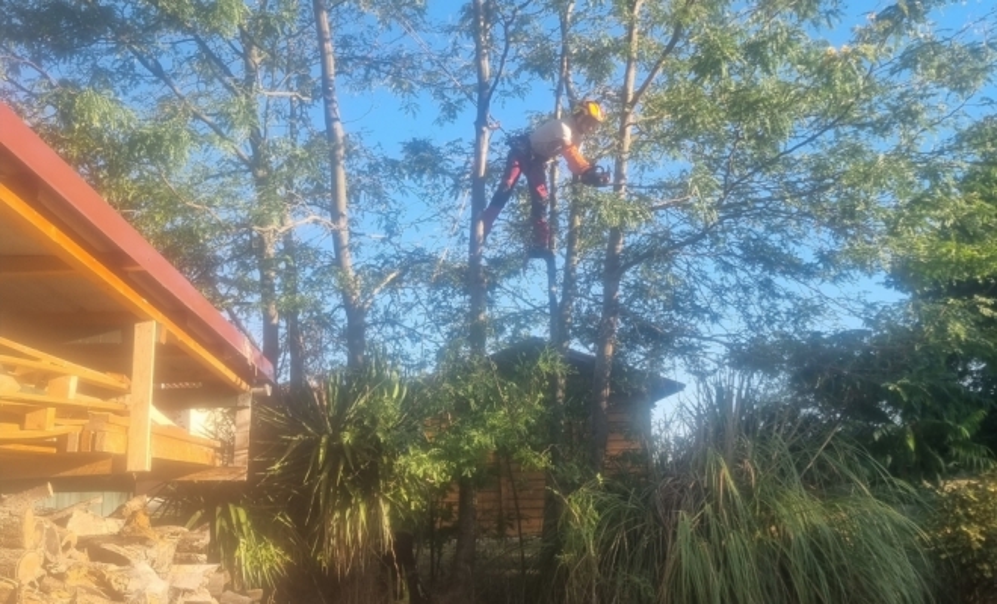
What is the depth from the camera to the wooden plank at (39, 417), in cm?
589.1
